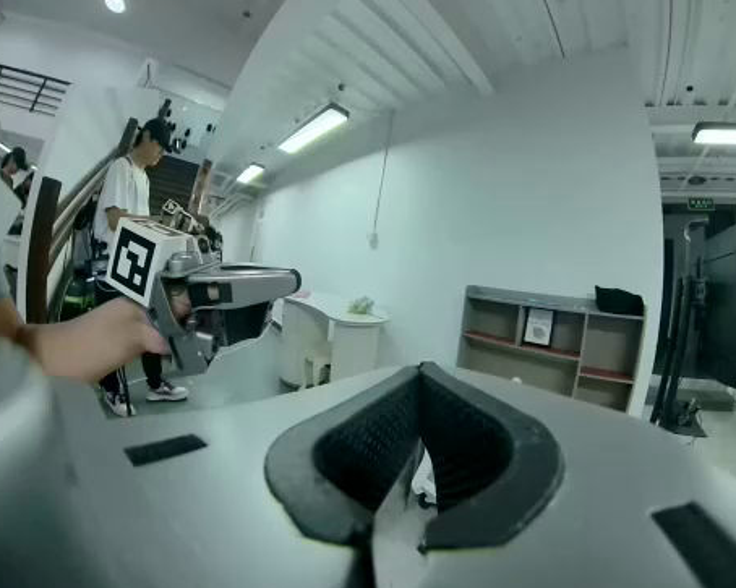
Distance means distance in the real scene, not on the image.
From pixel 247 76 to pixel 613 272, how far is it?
281.6 cm

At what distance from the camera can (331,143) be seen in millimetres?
2722

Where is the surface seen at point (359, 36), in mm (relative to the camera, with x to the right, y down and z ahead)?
(-161, -1733, 1138)

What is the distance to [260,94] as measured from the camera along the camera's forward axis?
74.87 inches

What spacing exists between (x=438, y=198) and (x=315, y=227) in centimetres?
168.2

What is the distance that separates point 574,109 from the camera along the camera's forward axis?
812 mm

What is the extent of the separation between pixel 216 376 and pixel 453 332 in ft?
6.55

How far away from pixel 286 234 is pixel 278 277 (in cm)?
351.4

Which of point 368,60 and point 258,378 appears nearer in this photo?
point 368,60

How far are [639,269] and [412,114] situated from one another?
2054 mm

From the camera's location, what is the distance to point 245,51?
5.371 ft

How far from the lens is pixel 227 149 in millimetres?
3046

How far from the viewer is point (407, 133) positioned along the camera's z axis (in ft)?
5.87

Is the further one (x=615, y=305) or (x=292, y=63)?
(x=292, y=63)

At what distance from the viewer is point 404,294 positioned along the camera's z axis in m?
1.79

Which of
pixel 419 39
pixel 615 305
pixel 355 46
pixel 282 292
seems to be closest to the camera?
pixel 282 292

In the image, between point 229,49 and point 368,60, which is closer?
point 368,60

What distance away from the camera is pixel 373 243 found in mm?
2057

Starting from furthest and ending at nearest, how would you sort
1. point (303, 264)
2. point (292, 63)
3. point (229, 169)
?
1. point (229, 169)
2. point (303, 264)
3. point (292, 63)

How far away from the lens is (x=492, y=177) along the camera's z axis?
1.25 m

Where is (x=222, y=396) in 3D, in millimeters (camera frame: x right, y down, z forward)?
(-1129, 806, 1814)

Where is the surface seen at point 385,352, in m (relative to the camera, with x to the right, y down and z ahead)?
(0.125, 0.457, 1.928)

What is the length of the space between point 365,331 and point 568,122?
1.78m
